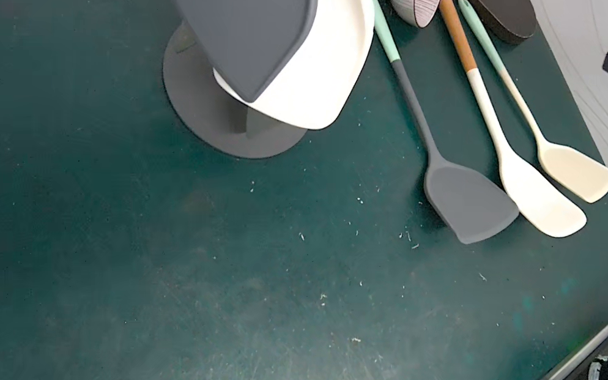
Between pixel (253,14) and pixel (386,197), what's closest to the camera?
Answer: pixel (253,14)
Has pixel (418,157) got more than 60 cm of space between it and the camera?
Answer: No
In this picture, how far from the camera is pixel (348,185) (cm)? Just the number.
Answer: 38.7
Is distance camera to pixel (158,131) smaller than 10 cm?
Answer: No
What is the depth value of pixel (555,116) (cm)? Just the number.
Answer: 57.4
